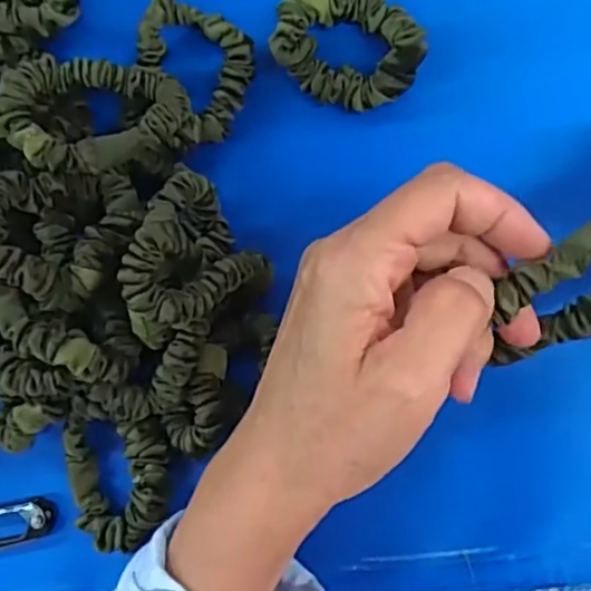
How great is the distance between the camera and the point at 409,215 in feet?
0.71

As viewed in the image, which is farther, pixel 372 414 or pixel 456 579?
pixel 456 579

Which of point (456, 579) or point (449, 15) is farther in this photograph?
point (449, 15)

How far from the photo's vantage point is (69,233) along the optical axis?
301mm

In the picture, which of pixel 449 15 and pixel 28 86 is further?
pixel 449 15

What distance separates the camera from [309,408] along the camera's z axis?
0.21 m

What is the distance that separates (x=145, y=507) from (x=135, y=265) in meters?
0.11

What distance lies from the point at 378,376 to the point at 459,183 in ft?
0.23

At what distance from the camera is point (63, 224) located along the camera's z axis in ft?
0.98

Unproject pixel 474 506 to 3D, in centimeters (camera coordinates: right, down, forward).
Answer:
(7.6, 9.0, 28.7)

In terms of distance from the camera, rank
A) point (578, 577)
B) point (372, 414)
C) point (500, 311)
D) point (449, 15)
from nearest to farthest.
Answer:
1. point (372, 414)
2. point (500, 311)
3. point (578, 577)
4. point (449, 15)

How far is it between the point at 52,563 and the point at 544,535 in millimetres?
222

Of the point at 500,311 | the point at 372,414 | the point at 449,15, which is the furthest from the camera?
the point at 449,15

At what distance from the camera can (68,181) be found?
290mm

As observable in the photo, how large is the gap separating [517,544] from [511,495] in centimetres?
2.0

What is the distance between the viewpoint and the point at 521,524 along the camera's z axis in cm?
28.3

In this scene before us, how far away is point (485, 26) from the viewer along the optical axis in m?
0.35

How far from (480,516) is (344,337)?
130 millimetres

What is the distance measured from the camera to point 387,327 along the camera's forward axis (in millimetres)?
221

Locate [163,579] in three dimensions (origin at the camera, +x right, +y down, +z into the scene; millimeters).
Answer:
(-46, 99, 236)

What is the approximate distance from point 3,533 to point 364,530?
0.564 ft

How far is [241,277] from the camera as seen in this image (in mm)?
275

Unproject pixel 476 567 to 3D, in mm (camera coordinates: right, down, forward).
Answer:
(75, 113, 280)
